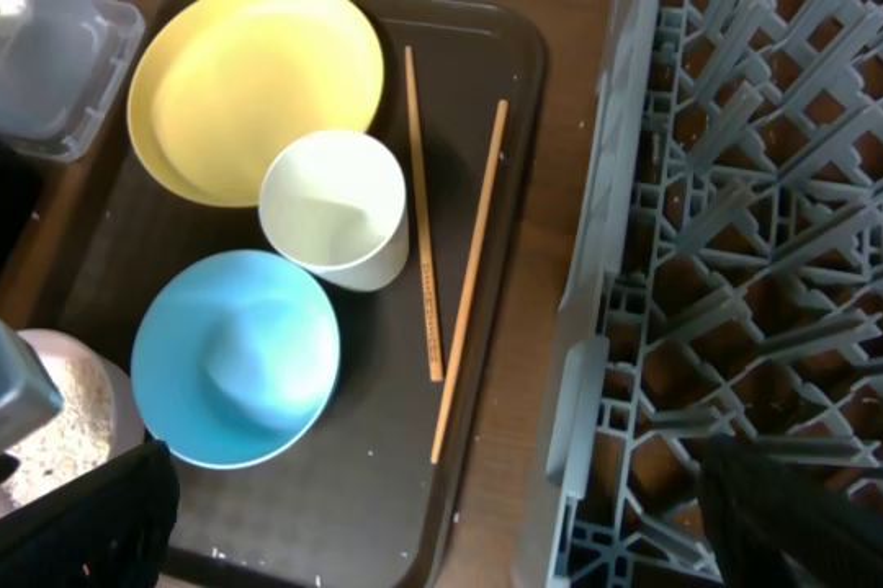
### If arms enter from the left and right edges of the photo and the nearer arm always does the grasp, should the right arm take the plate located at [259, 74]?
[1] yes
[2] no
2

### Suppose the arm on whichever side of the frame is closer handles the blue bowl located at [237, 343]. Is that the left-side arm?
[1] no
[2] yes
2

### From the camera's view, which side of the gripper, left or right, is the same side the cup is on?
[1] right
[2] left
2

